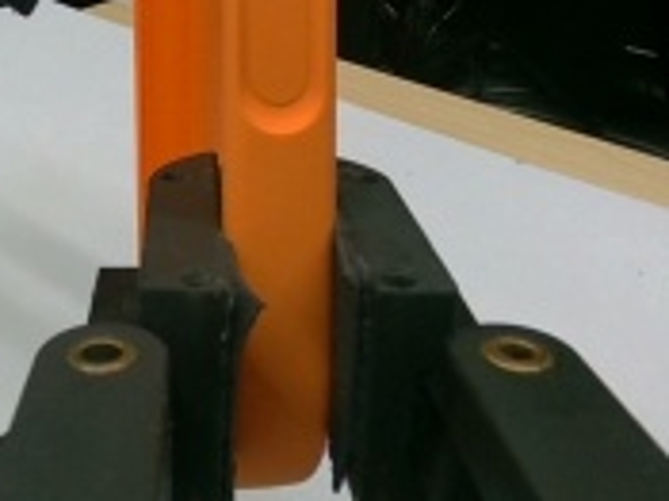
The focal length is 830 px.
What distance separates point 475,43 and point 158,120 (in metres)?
2.06

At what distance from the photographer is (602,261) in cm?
37.7

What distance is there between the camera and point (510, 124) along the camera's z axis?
532 millimetres

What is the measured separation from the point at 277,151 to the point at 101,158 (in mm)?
354

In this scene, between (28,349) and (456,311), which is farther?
(28,349)

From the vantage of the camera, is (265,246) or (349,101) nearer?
(265,246)

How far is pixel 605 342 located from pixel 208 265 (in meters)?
0.28

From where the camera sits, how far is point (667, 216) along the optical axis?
16.21 inches

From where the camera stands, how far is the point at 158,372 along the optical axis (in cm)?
6.8

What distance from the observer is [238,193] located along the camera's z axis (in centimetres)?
8.4

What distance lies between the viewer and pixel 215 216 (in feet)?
0.30

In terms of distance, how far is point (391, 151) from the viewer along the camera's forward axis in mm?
447

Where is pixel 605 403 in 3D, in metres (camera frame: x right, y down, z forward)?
(0.021, 0.012, 0.071)

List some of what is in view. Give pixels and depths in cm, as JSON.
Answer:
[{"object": "case", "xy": [246, 5], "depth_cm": 7.9}]

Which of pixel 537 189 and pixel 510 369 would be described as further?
pixel 537 189

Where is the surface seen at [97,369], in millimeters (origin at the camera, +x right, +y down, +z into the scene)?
(-20, 10, 68)

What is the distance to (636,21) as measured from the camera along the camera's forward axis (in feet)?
6.12
